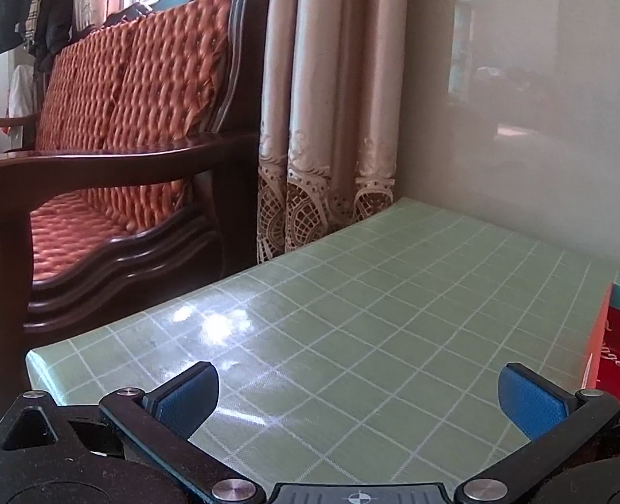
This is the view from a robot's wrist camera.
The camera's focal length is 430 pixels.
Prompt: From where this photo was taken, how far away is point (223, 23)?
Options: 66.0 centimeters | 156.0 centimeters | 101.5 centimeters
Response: 66.0 centimeters

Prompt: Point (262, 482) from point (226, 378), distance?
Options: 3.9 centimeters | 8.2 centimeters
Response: 8.2 centimeters

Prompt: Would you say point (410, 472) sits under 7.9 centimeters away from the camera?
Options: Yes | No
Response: No

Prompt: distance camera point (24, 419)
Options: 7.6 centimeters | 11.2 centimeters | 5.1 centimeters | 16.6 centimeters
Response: 7.6 centimeters

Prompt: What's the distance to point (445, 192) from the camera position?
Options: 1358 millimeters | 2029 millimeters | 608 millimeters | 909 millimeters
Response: 608 millimeters

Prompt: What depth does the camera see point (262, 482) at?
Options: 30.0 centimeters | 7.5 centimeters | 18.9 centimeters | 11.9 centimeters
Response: 18.9 centimeters

